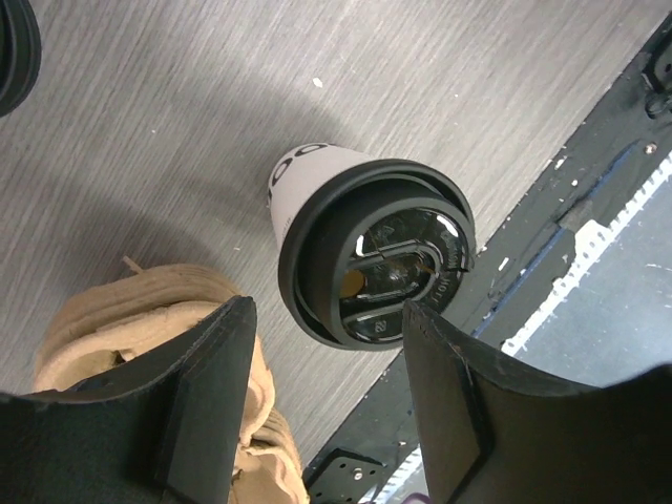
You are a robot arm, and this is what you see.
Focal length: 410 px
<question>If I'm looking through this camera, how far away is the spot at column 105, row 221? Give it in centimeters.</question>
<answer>23.5</answer>
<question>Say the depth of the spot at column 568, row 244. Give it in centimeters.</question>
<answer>36.9</answer>
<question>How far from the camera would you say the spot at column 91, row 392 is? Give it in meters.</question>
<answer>0.065</answer>
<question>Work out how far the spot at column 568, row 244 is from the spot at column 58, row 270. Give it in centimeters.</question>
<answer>39.4</answer>
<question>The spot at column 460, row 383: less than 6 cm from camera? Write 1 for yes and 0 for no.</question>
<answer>0</answer>
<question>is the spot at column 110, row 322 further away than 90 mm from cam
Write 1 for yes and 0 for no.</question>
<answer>1</answer>
